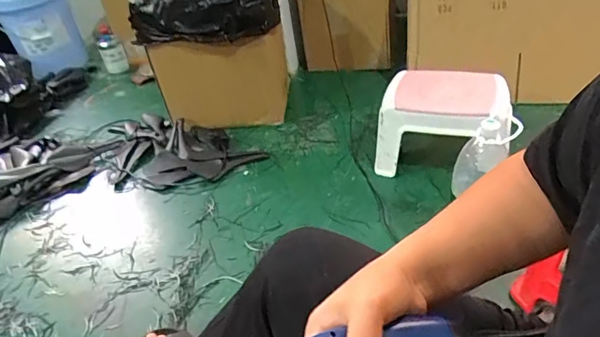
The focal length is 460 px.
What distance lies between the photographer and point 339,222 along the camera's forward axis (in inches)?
42.94

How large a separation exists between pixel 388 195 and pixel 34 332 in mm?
834

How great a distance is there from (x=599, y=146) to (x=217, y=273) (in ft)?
2.79

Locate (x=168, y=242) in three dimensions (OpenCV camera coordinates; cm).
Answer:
(-32.0, 17.9, 111.5)

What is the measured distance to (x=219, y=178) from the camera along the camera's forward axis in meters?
1.27

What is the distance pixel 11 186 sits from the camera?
49.28 inches

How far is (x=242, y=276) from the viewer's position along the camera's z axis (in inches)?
39.53

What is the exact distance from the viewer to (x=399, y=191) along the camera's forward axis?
1.14 m

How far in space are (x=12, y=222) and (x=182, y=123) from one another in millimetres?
542

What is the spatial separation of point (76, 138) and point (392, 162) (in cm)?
100.5

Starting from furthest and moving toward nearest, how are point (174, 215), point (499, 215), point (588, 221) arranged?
1. point (174, 215)
2. point (499, 215)
3. point (588, 221)

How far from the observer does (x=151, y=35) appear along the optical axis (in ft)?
4.13

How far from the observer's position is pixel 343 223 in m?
1.08

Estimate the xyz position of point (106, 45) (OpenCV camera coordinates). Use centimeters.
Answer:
(-72.7, -46.3, 172.7)

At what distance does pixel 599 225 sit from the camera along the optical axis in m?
0.26

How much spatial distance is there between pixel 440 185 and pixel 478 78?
27.8cm

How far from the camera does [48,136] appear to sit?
144.6 centimetres

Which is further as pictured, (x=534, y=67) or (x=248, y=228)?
(x=534, y=67)

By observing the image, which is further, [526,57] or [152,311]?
[526,57]

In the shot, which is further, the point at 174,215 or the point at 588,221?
the point at 174,215

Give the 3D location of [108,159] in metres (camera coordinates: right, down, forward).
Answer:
(-0.581, -0.027, 1.396)

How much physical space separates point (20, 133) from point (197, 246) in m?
0.84

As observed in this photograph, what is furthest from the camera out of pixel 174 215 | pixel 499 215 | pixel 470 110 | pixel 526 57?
pixel 526 57
